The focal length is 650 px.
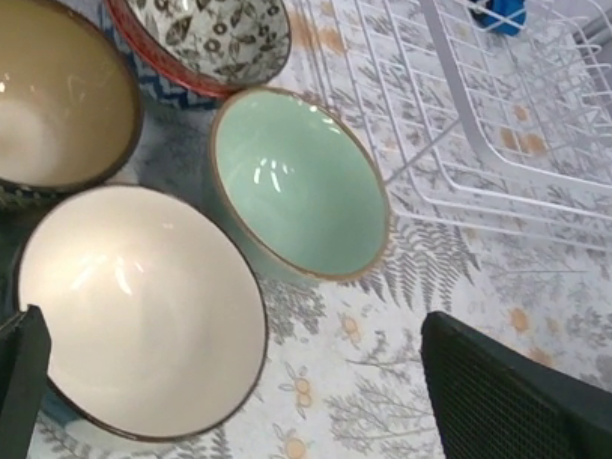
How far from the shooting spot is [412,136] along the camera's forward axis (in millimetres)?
560

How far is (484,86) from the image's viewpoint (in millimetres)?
681

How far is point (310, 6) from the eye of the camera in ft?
1.816

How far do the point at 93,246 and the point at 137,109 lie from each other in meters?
0.073

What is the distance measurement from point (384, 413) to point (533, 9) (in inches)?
25.50

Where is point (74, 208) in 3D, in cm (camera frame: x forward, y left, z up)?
(26.3, 9.7, 0.9)

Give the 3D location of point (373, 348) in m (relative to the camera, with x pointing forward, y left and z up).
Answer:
(0.419, -0.042, -0.076)

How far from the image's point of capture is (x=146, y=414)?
28.0 centimetres

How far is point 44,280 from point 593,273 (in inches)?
21.09

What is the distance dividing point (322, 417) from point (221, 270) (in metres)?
0.120

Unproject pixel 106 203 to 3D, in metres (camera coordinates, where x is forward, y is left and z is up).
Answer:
(0.276, 0.088, 0.011)

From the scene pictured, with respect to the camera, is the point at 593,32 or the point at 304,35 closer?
the point at 304,35

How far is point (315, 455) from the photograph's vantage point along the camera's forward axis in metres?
0.355

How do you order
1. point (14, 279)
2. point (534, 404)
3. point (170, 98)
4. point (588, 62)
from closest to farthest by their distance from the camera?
point (534, 404) → point (14, 279) → point (170, 98) → point (588, 62)

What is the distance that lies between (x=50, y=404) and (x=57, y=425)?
0.044 m

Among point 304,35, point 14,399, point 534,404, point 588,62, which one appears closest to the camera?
point 534,404

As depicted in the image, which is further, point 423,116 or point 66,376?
point 423,116

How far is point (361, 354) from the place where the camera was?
410mm

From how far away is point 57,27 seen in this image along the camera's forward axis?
12.10 inches

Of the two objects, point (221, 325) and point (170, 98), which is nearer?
point (221, 325)

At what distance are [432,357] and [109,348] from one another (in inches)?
8.19

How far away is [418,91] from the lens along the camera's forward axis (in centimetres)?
55.8

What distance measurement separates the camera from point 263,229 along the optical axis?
39.3 centimetres
